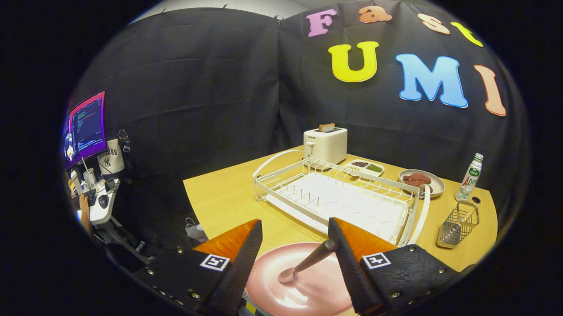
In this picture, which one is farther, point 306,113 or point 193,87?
point 306,113

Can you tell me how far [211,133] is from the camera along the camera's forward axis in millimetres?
898

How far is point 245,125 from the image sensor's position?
3.359ft

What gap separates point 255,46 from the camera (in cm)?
86.5

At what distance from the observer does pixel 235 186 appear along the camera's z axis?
0.495 m

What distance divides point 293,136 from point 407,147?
30.53 inches

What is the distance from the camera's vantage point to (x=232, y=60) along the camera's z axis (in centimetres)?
81.8

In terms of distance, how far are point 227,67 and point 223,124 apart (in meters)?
0.426

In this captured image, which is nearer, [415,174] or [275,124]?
[415,174]

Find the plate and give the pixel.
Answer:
[297,293]

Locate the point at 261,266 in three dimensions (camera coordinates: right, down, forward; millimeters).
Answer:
(-39, 201, 200)

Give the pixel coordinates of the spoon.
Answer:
[305,261]

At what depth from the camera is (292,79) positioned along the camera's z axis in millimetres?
1027

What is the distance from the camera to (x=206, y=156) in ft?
2.981

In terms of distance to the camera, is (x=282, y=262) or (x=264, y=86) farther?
(x=264, y=86)

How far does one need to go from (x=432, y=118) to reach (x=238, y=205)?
847 mm

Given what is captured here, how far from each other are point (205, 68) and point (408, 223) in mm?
1198

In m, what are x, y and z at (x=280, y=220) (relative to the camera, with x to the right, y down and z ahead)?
(-0.006, 0.161, 0.335)

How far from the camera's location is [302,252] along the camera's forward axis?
0.229 metres
